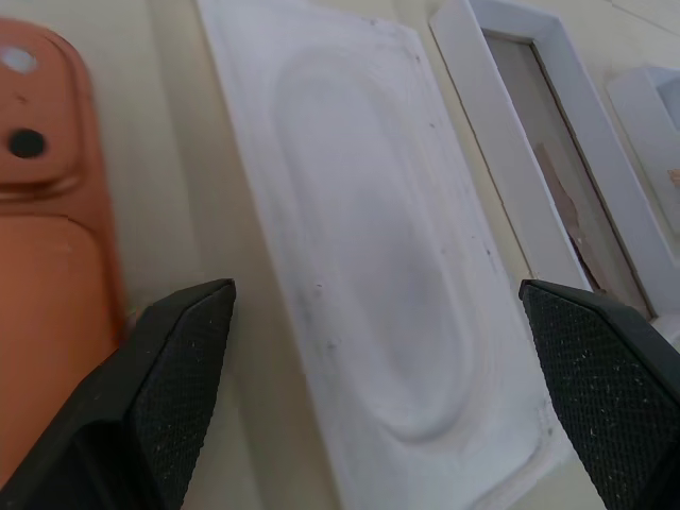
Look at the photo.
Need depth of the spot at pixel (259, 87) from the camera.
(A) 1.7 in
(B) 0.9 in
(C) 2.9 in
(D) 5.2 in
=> (D) 5.2 in
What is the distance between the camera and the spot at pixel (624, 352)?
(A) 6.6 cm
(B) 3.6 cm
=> (A) 6.6 cm
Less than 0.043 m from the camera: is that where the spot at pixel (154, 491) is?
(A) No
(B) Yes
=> (A) No
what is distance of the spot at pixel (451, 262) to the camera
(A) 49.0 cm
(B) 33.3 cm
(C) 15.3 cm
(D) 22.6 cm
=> (C) 15.3 cm
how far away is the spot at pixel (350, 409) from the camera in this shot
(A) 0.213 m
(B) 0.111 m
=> (B) 0.111 m
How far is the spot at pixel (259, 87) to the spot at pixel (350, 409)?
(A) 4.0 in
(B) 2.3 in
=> (A) 4.0 in
